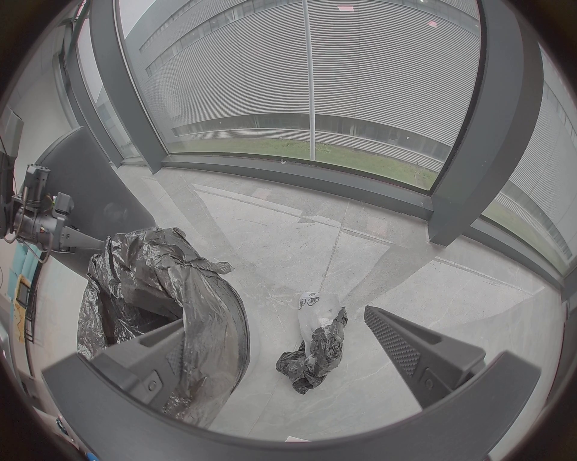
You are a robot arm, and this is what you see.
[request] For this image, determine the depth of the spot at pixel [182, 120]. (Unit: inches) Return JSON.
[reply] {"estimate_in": 22.3}
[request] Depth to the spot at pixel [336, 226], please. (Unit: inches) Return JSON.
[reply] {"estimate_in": 16.3}
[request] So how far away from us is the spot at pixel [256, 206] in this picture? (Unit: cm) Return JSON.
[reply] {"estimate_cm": 49.4}
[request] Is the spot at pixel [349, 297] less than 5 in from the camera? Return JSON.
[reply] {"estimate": false}
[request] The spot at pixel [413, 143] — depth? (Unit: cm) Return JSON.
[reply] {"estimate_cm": 31.6}
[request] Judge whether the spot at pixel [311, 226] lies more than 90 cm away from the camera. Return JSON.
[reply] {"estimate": false}
